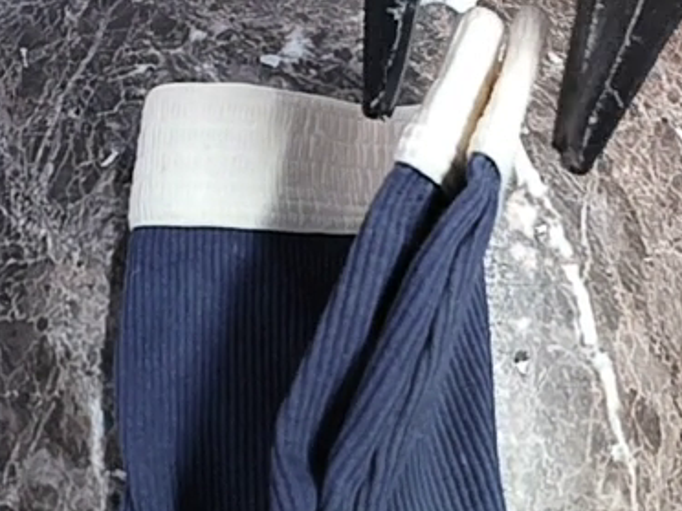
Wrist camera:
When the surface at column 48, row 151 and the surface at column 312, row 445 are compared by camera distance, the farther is the surface at column 48, row 151.
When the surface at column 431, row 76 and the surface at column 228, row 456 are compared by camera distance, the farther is the surface at column 431, row 76.
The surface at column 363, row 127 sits 6.5 in from the camera.
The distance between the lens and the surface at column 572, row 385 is 6.4 in.
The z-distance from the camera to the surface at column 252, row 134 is 5.7 in.
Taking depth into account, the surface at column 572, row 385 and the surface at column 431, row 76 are 4.1 in apart.
